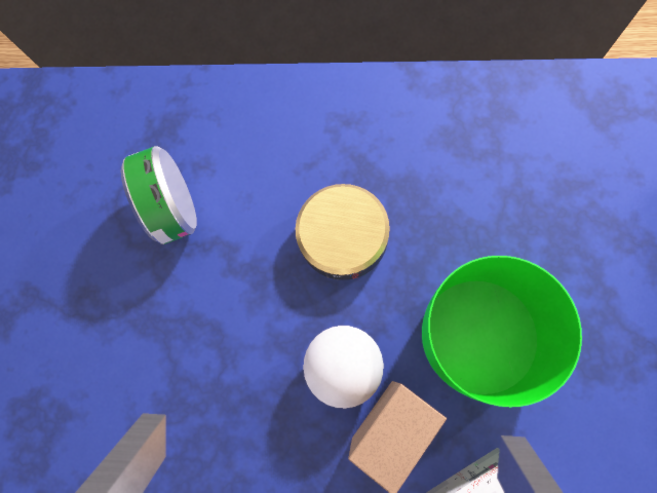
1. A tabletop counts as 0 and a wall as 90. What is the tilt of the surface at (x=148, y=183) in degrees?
8
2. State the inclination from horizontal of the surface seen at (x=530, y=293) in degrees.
86
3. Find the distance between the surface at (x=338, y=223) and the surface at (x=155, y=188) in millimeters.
158
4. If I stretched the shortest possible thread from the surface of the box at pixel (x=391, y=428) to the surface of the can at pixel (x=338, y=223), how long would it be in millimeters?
97
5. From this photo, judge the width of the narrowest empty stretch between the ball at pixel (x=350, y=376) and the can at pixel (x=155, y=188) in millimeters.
148
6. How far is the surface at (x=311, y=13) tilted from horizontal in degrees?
90
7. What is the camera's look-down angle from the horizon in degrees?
75
